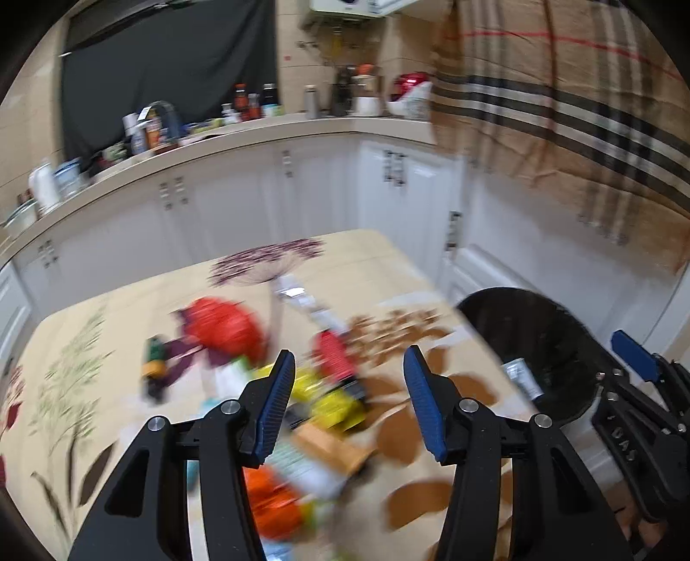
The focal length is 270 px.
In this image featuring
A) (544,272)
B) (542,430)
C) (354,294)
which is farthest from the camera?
(544,272)

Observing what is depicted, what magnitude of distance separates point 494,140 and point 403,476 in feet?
1.801

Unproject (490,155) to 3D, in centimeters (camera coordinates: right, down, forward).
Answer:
(28.3, -26.9, 42.4)

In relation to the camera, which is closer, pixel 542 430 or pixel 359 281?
pixel 542 430

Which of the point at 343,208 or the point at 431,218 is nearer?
the point at 431,218

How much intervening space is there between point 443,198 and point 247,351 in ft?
2.167

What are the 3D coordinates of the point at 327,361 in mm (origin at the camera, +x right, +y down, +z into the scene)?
(-18, 58, 209)

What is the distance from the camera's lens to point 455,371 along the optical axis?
21.2 centimetres

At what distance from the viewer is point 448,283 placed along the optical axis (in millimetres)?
772

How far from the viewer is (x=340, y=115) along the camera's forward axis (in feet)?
3.902

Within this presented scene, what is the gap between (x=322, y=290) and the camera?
0.308m

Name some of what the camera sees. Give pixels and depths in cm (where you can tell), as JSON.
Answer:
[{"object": "small dark bottle", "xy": [153, 367], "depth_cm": 19.5}, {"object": "red-capped bottle", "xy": [332, 354], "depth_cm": 21.1}, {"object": "yellow wrapper", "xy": [337, 404], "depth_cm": 17.5}, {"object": "white tube", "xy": [522, 380]}, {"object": "orange bag", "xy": [268, 505], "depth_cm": 10.9}, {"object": "red bag", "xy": [220, 328], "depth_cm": 21.7}]

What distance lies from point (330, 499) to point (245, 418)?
0.104 meters

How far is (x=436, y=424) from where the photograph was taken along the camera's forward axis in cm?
7.2

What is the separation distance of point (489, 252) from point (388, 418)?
545 mm

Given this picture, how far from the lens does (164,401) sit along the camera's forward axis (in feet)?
0.613

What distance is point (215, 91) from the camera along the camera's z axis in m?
1.047

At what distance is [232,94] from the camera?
1.102 meters
